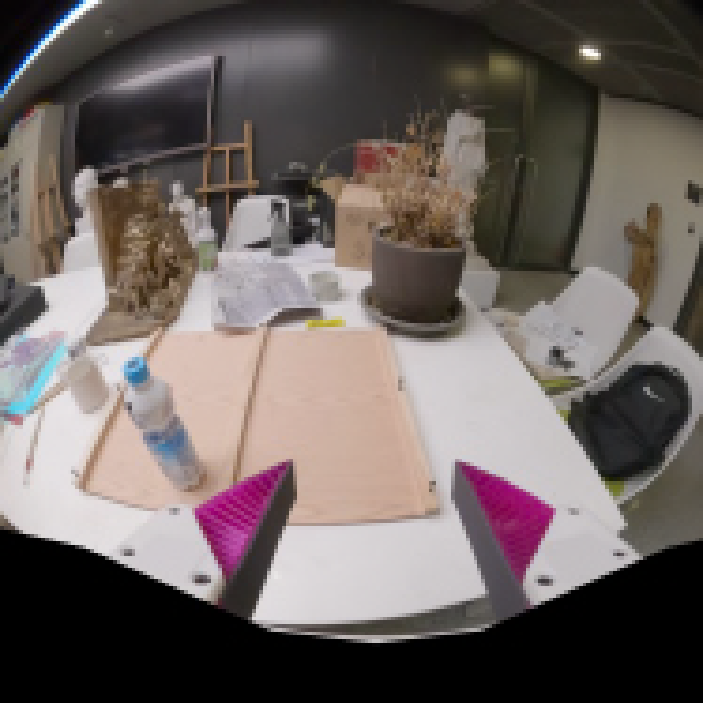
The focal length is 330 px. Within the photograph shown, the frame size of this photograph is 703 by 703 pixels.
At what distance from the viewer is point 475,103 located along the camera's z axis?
2113 millimetres

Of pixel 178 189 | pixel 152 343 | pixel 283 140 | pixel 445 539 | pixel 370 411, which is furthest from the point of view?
pixel 283 140

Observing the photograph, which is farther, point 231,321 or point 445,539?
point 231,321

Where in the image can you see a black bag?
[633, 419]

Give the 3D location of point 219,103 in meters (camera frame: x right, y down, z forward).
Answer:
(-1.103, -1.945, 1.867)

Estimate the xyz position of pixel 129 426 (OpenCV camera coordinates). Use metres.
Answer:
(-0.402, 0.136, 0.477)

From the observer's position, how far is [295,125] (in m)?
2.108

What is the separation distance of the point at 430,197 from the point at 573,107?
3.617 metres

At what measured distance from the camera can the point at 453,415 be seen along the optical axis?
1.806ft

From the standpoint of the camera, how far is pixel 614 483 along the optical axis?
674mm

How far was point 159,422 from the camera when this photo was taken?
0.326 m

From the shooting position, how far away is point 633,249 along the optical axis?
7.508ft

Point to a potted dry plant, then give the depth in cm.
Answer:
(419,257), 65.7 cm

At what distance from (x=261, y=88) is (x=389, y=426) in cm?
267.7

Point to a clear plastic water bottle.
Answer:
(159,422)

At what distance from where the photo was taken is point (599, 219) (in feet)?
9.486

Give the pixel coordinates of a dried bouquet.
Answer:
(426, 193)

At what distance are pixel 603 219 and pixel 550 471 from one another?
13.245ft

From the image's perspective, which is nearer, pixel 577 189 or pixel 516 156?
pixel 516 156

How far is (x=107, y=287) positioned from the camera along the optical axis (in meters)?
0.726

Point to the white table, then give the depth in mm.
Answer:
(370, 558), 343 mm

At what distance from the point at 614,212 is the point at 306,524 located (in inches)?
169.00
